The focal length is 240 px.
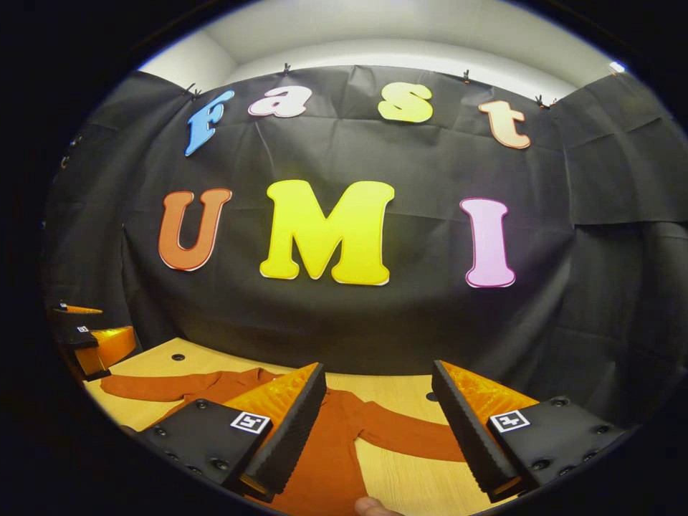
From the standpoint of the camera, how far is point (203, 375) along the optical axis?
501 millimetres

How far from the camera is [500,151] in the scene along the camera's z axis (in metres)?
0.615

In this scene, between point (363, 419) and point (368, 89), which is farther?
point (368, 89)

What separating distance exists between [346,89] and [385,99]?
0.528 feet

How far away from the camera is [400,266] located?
23.96 inches

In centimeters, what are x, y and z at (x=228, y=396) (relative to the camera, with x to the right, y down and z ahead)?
(-31.4, 38.8, 43.2)

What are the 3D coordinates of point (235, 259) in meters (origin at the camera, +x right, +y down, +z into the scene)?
(-0.323, 0.002, 0.631)

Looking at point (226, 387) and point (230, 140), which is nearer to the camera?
point (226, 387)

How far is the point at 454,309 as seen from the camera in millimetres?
598

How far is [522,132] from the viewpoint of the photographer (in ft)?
1.974

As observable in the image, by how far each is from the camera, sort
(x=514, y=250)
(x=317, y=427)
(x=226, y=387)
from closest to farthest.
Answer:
1. (x=317, y=427)
2. (x=226, y=387)
3. (x=514, y=250)

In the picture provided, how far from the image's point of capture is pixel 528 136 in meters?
0.592

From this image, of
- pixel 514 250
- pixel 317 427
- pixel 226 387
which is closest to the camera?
pixel 317 427

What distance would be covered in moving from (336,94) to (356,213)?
1.881 ft

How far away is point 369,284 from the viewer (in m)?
0.615

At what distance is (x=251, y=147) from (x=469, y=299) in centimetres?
87.6

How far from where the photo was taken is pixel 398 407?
0.476 metres

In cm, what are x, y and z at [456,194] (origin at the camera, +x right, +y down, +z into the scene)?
(33.2, -22.3, 61.5)

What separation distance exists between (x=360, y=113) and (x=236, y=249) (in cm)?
64.4

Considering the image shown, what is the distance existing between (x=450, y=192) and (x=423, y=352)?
572 millimetres

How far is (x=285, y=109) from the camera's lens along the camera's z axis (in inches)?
26.08

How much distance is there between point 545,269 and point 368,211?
628 millimetres

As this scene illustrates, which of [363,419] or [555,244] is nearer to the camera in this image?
[363,419]
